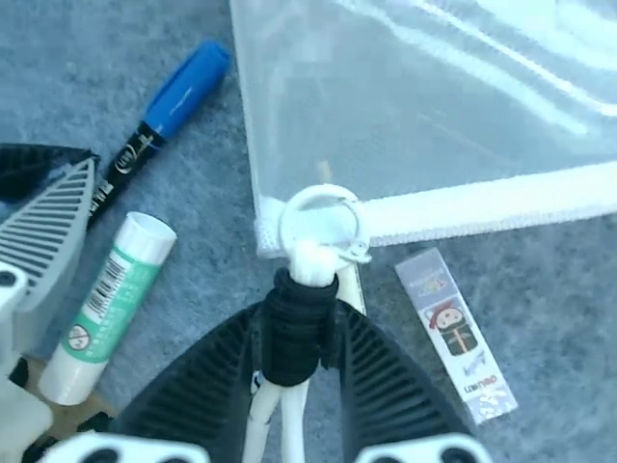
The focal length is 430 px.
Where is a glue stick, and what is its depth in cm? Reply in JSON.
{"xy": [107, 294], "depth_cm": 16.6}
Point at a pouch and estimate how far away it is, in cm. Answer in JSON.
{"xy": [434, 96], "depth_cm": 16.1}
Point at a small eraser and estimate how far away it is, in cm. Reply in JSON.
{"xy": [448, 333], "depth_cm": 15.0}
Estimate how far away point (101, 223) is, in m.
0.19
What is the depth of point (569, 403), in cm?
15.9
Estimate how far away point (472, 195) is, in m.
0.15
